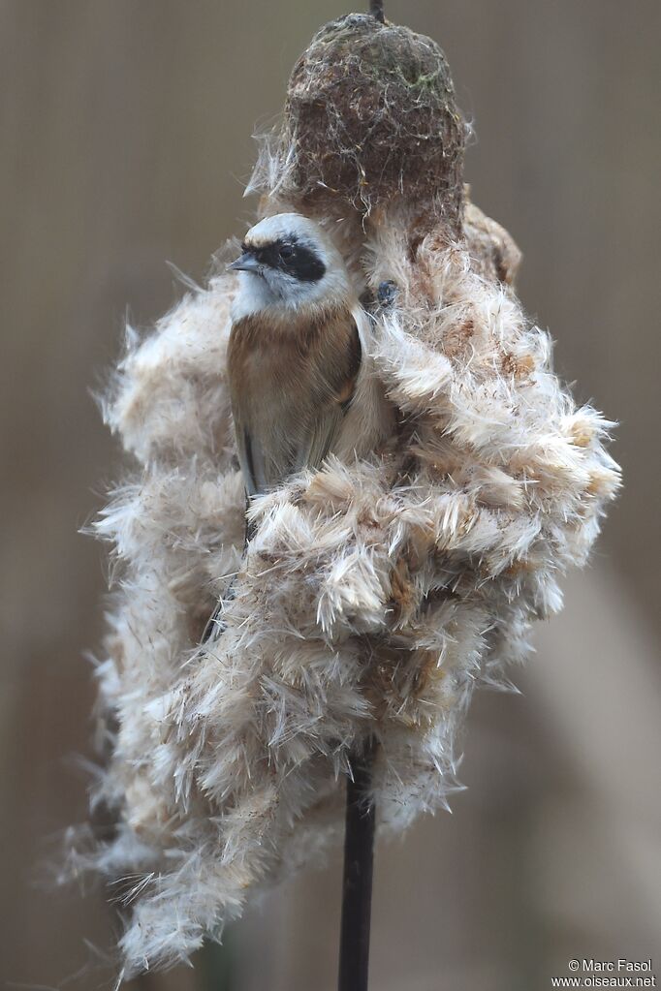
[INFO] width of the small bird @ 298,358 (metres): 0.029
